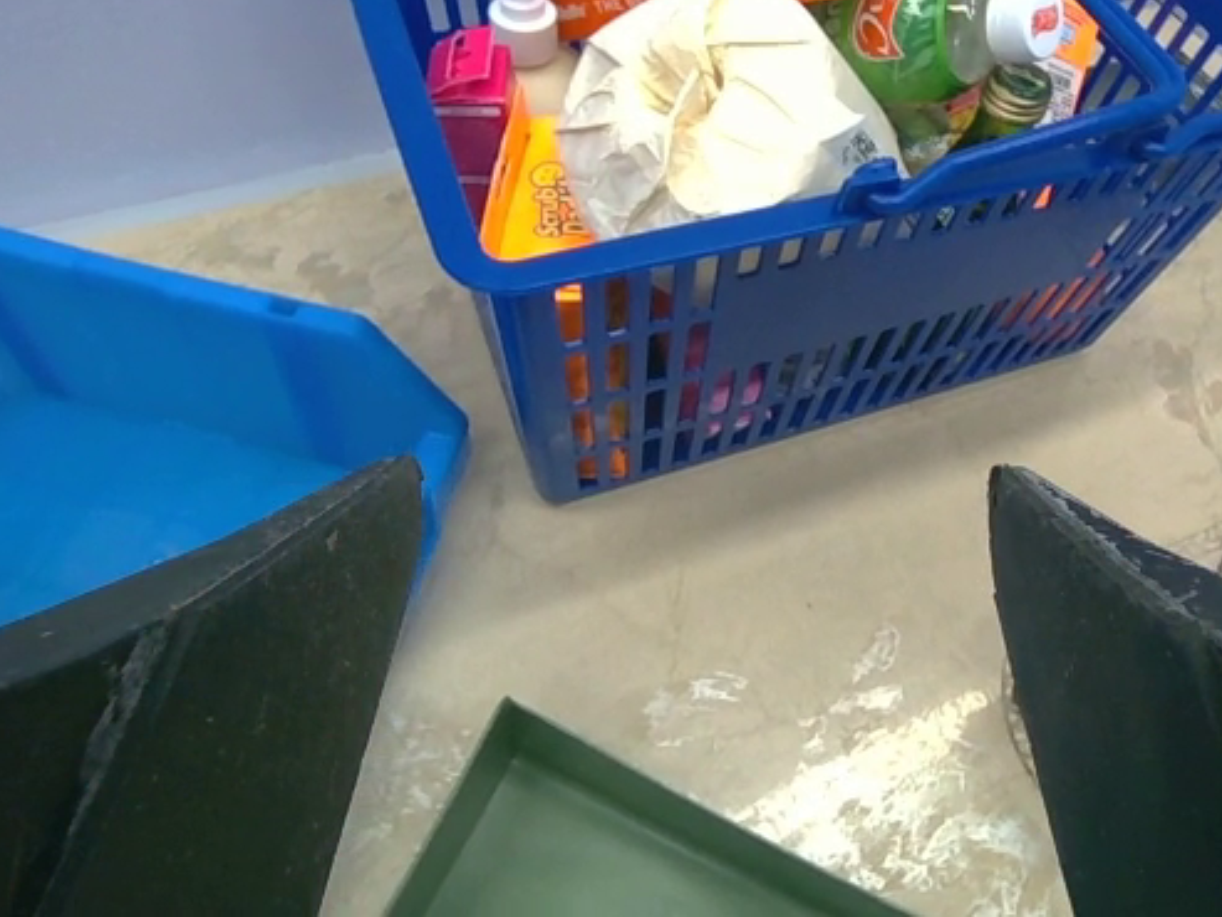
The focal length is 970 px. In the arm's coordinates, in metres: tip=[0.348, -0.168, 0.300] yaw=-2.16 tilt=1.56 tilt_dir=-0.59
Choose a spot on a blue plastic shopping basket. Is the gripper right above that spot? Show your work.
Blue plastic shopping basket: at (742, 333)
Spot straight below the gripper: (636, 888)
Offset right in the picture ≈ 0.026 m
Offset up in the picture ≈ 0.169 m
Picture right, in the arm's axes = (cos(yaw), sin(yaw)) = (cos(-2.16), sin(-2.16)) = (-0.556, -0.831)
Picture up, in the arm's axes = (-sin(yaw), cos(yaw)) = (0.831, -0.556)
Move = offset right * picture right + offset up * picture up = 0.026 * (-0.556, -0.831) + 0.169 * (0.831, -0.556) = (0.126, -0.116) m
Target = tip + move = (0.348, -0.168) + (0.126, -0.116) = (0.474, -0.284) m
Length of the move = sqrt(0.126^2 + (-0.116)^2) = 0.171 m
Lined up (within 0.02 m)? 0.171 >= 0.02, so no
